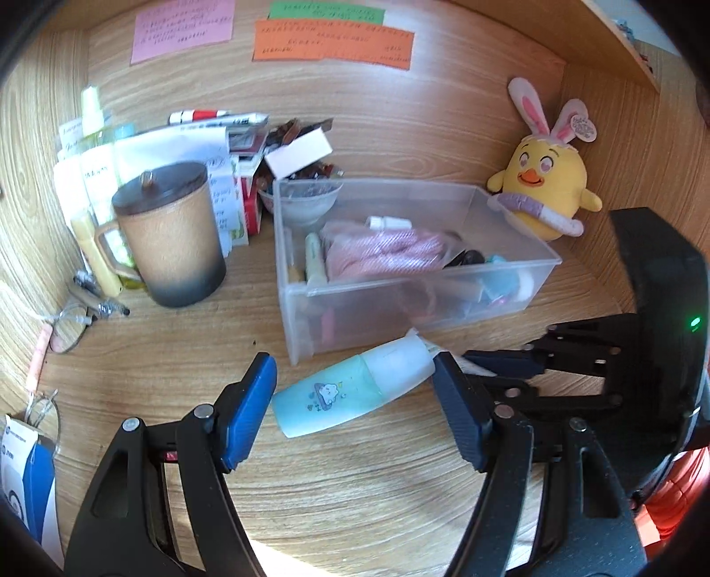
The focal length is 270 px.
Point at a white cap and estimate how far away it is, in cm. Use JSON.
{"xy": [398, 365], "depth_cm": 11.1}
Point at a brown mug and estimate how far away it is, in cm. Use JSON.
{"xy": [163, 211], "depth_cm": 15.4}
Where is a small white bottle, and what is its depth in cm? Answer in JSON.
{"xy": [353, 387], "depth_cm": 10.5}
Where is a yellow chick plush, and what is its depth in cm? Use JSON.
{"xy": [543, 181], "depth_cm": 30.9}
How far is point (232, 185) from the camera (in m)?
0.245
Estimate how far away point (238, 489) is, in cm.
12.2
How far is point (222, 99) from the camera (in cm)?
25.9
